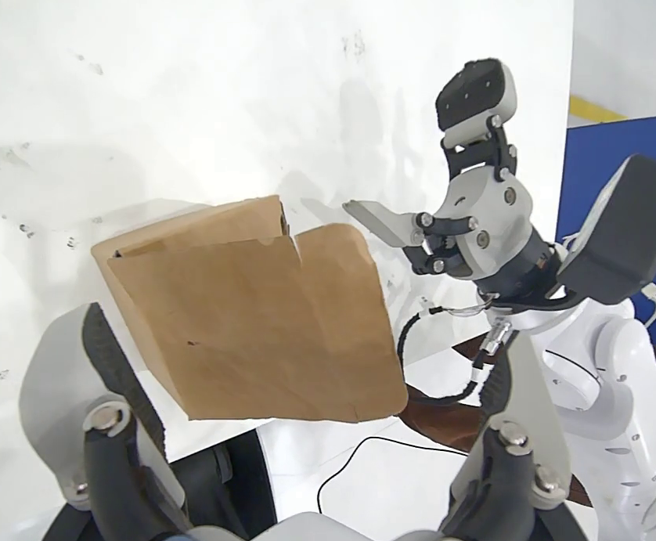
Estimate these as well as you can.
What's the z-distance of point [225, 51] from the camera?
24.2cm
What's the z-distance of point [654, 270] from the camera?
16.3cm
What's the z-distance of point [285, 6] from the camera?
26.6cm
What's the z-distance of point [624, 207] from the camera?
17.6cm
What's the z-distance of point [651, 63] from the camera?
287.6cm
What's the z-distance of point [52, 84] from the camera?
18.6cm
